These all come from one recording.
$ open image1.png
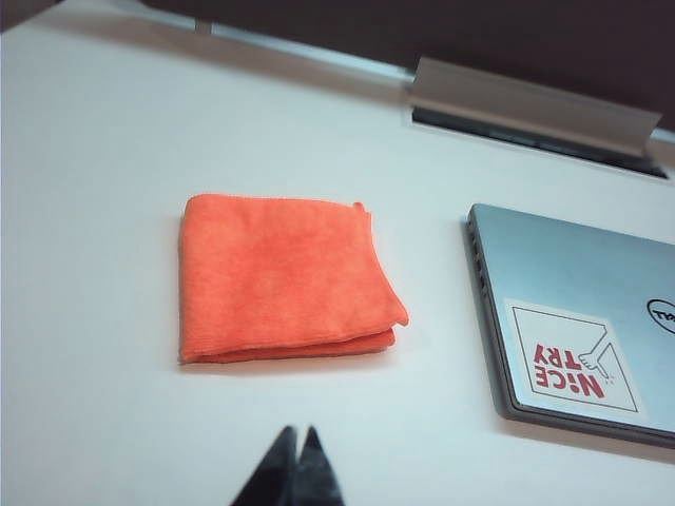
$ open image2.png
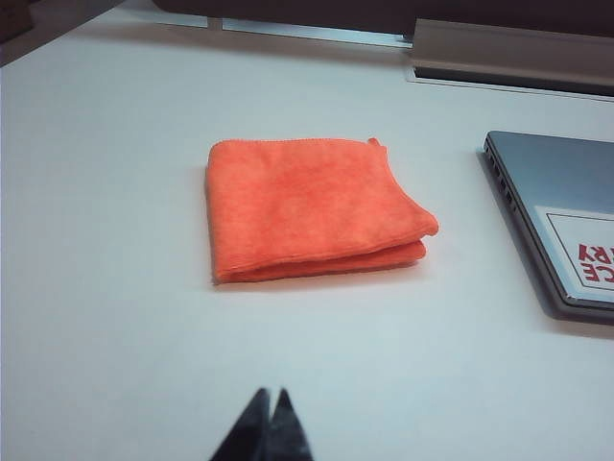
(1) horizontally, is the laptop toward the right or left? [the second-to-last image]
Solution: Right.
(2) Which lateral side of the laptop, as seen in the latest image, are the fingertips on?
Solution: Left.
